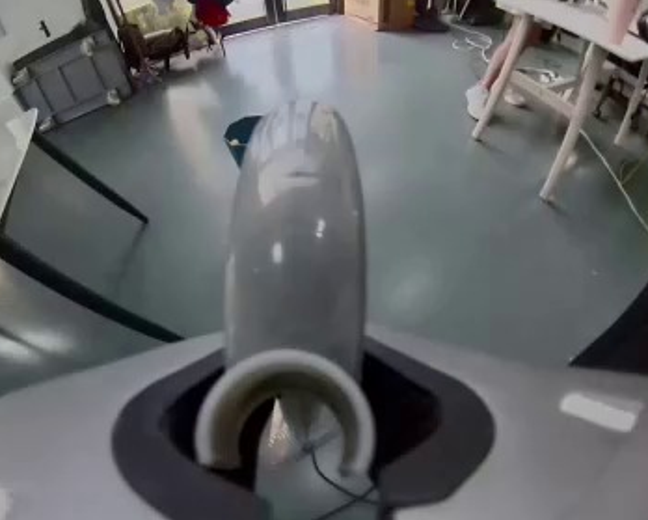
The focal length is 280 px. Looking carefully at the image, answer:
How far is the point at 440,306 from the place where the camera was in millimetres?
968

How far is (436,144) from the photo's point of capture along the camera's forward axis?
1.352m

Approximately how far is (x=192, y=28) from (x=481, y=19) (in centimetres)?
313.0

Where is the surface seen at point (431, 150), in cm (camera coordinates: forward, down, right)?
(132.9, -53.6, 55.9)

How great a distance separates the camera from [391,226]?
1.128 meters

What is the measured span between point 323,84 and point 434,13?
2098 mm

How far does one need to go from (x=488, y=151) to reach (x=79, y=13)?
3.409m

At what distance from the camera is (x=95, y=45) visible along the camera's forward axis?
139.5 centimetres

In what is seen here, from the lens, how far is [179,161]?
135.7cm

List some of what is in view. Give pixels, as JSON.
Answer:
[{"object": "handle", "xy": [291, 222]}, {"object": "white desk", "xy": [581, 32]}]

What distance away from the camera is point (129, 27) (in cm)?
156.2

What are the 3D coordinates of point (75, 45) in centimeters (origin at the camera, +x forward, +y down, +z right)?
(130.7, -165.1, -202.7)

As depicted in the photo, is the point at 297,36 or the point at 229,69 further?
the point at 297,36

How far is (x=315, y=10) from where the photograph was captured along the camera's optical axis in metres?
2.424

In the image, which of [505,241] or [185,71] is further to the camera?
[185,71]

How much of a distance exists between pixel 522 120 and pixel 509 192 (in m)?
0.695

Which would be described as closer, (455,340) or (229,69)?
(455,340)

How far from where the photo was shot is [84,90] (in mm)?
1617
